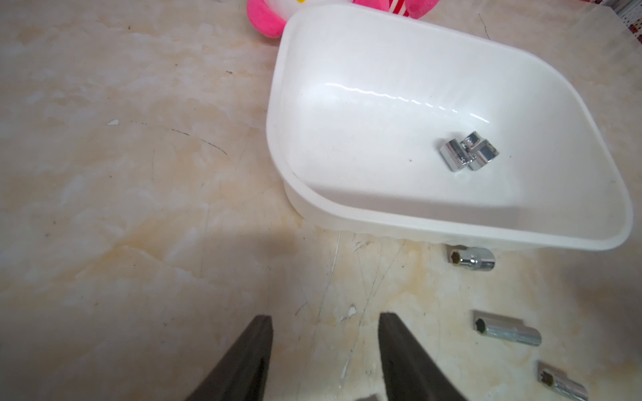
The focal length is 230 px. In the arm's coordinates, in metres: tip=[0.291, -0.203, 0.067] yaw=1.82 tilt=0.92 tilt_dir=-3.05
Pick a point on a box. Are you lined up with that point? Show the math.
Box: pixel (347, 104)
Spot straight below the gripper: (306, 319)
Error right in the picture ≈ 0.033 m
Error up in the picture ≈ 0.176 m
Picture right, in the arm's axes = (cos(yaw), sin(yaw)) = (cos(1.82), sin(1.82)) = (-0.247, 0.969)
Picture up, in the arm's axes = (-sin(yaw), cos(yaw)) = (-0.969, -0.247)
Move = error right × picture right + error up × picture up = 0.033 × (-0.247, 0.969) + 0.176 × (-0.969, -0.247) = (-0.179, -0.011) m
Target = tip + move = (0.291, -0.203) + (-0.179, -0.011) = (0.112, -0.214) m
Distance to move = √((-0.179)² + (-0.011)²) = 0.179 m
Lined up (within 0.02 m)? 0.179 ≥ 0.02, so no
